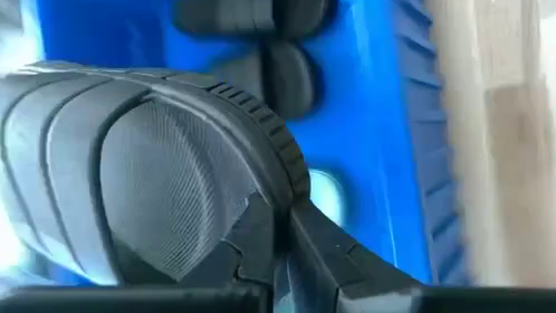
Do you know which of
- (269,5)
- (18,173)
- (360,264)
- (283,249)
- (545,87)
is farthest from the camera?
(269,5)

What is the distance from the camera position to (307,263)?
0.252 feet

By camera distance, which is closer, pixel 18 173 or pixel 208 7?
pixel 18 173

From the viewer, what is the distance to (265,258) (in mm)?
68

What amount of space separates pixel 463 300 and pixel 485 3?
1.197 ft

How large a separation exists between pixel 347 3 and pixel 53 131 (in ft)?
1.18

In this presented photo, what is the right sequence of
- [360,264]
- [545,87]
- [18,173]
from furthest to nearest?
[545,87]
[18,173]
[360,264]

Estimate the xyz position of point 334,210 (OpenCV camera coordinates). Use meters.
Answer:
(0.064, 0.063, 0.425)

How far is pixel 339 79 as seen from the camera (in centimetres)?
42.3

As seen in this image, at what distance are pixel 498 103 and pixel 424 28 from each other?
0.303 feet

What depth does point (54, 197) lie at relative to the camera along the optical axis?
5.39 inches

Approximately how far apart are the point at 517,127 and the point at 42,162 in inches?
13.86

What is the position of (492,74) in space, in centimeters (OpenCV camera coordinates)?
(18.9, -7.3, 33.0)

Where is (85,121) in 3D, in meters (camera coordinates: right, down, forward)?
(-0.070, -0.013, 0.126)

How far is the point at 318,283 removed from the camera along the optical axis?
0.232 ft

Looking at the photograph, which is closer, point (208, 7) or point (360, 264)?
point (360, 264)

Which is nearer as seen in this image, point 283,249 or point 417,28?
point 283,249

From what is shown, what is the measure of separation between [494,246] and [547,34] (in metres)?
0.19

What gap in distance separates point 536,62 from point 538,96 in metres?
0.03

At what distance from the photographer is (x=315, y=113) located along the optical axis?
0.45m

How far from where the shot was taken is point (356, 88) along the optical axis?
0.41m

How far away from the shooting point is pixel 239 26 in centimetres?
44.7

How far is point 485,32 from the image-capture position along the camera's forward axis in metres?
0.33
